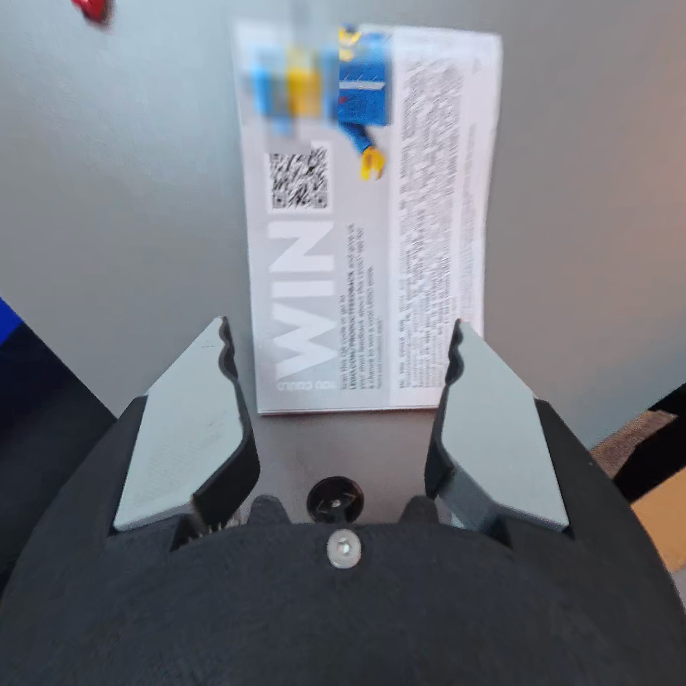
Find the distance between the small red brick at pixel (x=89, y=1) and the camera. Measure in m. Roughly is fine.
about 0.13 m

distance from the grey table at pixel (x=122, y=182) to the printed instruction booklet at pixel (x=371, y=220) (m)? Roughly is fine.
about 0.12 m

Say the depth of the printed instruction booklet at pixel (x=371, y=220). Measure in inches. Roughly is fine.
about 6 in

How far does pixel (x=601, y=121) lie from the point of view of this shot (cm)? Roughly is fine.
about 17 cm

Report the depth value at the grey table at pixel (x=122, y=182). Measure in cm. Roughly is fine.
about 15 cm

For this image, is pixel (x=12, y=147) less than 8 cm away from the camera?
nope

